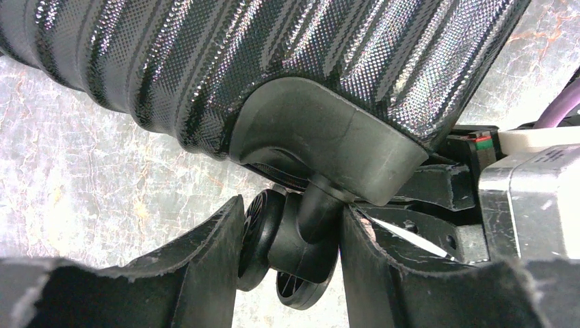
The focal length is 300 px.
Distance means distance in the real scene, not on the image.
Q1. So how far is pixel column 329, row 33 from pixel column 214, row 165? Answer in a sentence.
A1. Between pixel column 329, row 33 and pixel column 214, row 165, the distance is 26.2 cm.

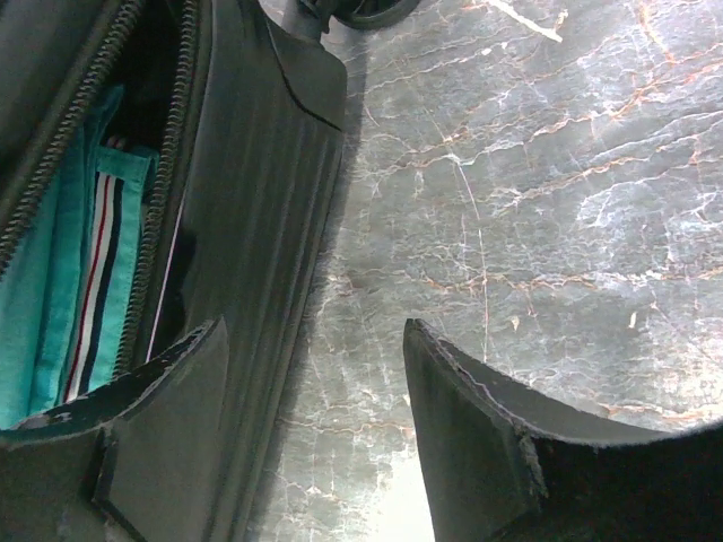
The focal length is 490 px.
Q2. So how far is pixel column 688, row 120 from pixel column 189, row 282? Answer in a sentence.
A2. Between pixel column 688, row 120 and pixel column 189, row 282, the distance is 17.4 cm.

